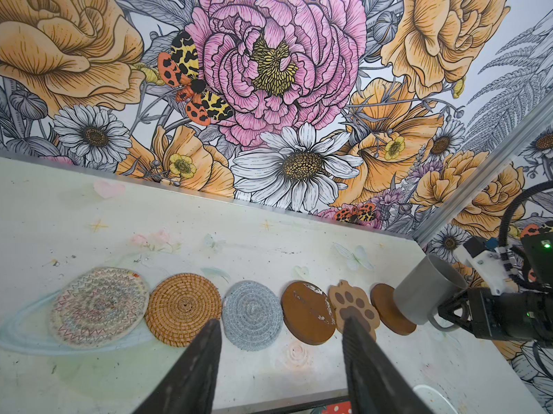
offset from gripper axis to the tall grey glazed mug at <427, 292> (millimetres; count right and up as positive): [273, -253]
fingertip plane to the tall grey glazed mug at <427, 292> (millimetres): 252
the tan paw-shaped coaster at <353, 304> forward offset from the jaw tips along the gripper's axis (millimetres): 281
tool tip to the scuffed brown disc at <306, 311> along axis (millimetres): 232
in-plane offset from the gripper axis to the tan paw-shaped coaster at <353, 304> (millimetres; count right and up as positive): [151, -316]
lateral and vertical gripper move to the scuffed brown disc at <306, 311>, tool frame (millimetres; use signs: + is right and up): [46, -273]
